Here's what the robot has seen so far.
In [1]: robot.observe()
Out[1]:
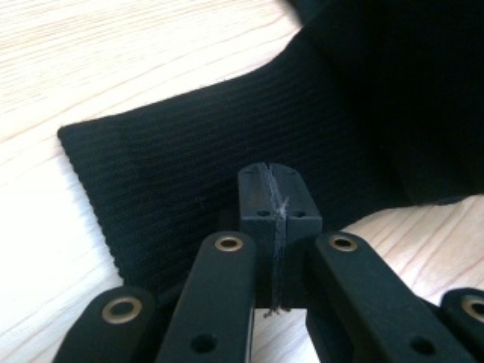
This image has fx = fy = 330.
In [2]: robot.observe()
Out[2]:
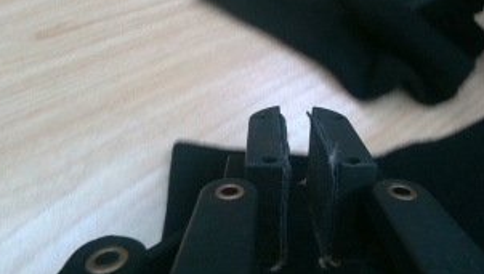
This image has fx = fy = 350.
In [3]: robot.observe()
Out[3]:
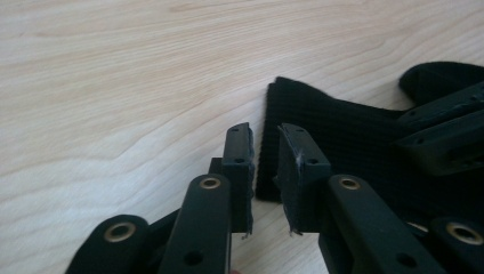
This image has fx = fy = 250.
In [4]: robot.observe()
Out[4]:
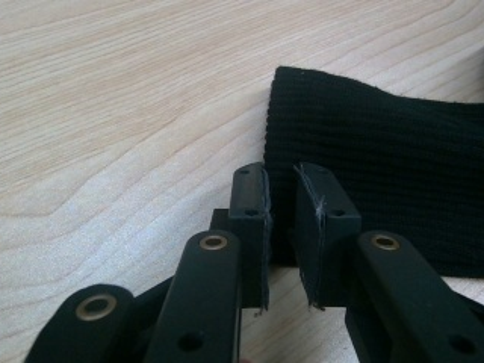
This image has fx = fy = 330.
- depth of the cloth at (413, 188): 10.3 cm
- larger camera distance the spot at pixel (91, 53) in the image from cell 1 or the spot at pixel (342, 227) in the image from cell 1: the spot at pixel (91, 53) in the image from cell 1
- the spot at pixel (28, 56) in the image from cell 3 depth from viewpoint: 15.4 cm
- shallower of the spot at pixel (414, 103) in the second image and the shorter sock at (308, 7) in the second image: the spot at pixel (414, 103) in the second image
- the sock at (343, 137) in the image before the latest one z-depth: 12.9 cm
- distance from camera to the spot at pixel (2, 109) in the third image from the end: 16.5 cm
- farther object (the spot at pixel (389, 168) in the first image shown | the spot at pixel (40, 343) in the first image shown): the spot at pixel (389, 168) in the first image shown
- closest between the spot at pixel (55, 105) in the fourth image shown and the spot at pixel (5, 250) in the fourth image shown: the spot at pixel (5, 250) in the fourth image shown
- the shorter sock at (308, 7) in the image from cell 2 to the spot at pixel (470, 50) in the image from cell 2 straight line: 9.5 cm
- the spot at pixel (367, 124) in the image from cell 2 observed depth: 16.8 cm
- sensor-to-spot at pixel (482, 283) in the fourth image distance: 9.4 cm
